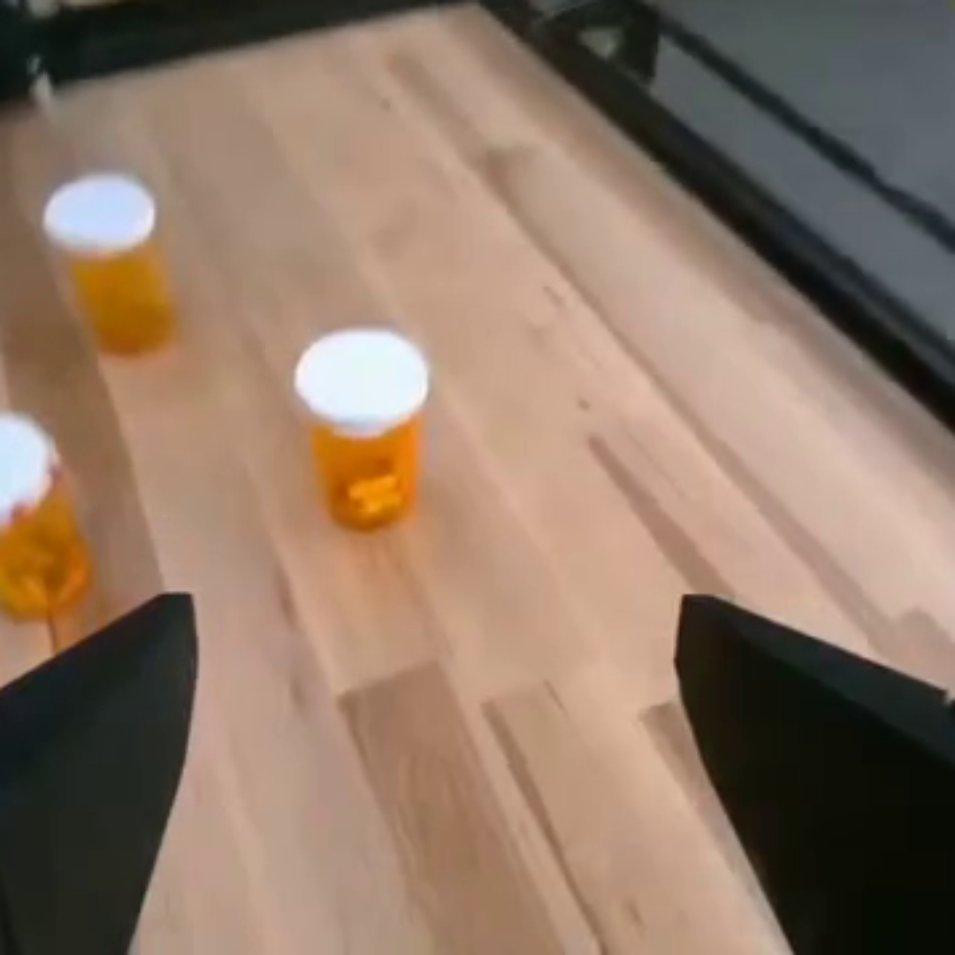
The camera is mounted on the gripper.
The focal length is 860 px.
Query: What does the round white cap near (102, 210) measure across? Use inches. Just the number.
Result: 1.8
